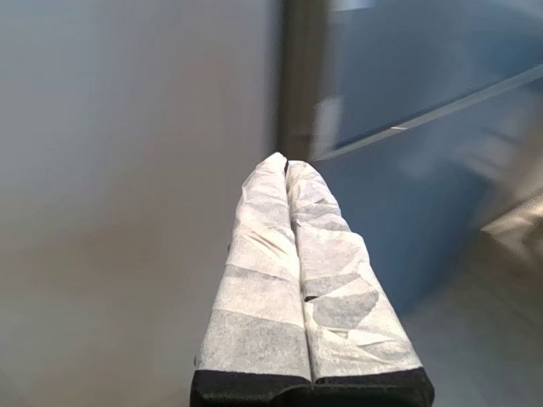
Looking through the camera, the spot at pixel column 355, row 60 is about 60.2 cm away.
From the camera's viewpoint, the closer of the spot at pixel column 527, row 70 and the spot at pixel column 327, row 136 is the spot at pixel column 327, row 136.
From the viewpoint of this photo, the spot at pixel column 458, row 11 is 65.9 cm away.
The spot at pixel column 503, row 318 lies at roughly 142.7 cm from the camera.
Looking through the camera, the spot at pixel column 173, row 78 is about 56.3 cm away.
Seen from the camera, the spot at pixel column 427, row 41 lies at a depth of 66.1 cm.
